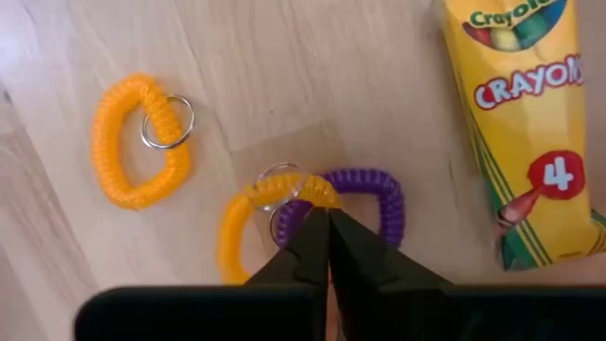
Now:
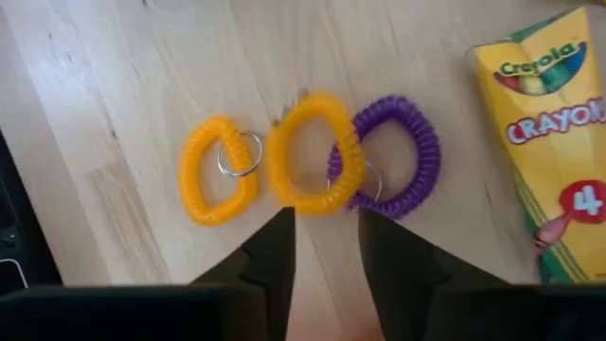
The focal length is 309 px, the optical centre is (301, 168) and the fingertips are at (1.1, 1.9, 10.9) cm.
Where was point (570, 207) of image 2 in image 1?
[539, 182]
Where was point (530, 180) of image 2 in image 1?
[497, 151]
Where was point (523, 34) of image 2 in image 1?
out of view
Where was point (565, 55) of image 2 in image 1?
[543, 3]
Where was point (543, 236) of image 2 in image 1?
[508, 214]
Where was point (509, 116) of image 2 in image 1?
[479, 75]
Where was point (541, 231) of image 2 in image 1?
[506, 209]
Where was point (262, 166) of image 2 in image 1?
[194, 136]
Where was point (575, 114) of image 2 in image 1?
[551, 73]
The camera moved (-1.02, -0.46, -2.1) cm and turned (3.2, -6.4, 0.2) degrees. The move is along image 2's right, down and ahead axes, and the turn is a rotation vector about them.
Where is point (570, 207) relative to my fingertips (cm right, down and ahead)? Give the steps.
Same point in image 1: (539, 182)
Lens distortion: small
Without the rotation = (539, 182) rotated by (-3.2, 6.4, -0.2) degrees = (601, 201)
Disparity in x = 601 - 570 = 31 px
Pixels from centre = 601 - 301 = 300 px
Depth = (focal length * move right - pixels from centre * move ahead) / disparity = (309 * (-1.02) - 300 * (-2.1)) / 31 = (-315.18 - (-630)) / 31 = 314.82 / 31 = 10.2 cm
Right of the camera = (x - centre x) * depth / focal length = (570 - 301) * 10.2 / 309 = 8.9 cm
Down from the camera = (y - centre y) * depth / focal length = (207 - 168) * 10.2 / 309 = 1.3 cm
From the fingertips = (right, down, depth) - fingertips = (8.9, 1.3, 10.2) - (1.1, 1.9, 10.9) = (7.8, -0.6, -0.7) cm
Between the fingers? no
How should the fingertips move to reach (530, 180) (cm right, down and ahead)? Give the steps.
Same point in image 1: (497, 151)
Lens distortion: small
Without the rotation = (497, 151) rotated by (-3.2, 6.4, -0.2) degrees = (549, 167)
Disparity in x = 549 - 530 = 19 px
Pixels from centre = 549 - 301 = 248 px
Depth = (focal length * move right - pixels from centre * move ahead) / disparity = (309 * (-1.02) - 248 * (-2.1)) / 19 = (-315.18 - (-520.8)) / 19 = 205.62 / 19 = 10.8 cm
Right of the camera = (x - centre x) * depth / focal length = (530 - 301) * 10.8 / 309 = 8.0 cm
Down from the camera = (y - centre y) * depth / focal length = (180 - 168) * 10.8 / 309 = 0.4 cm
From the fingertips = (right, down, depth) - fingertips = (8.0, 0.4, 10.8) - (1.1, 1.9, 10.9) = (6.9, -1.5, -0.1) cm
Between the fingers? no
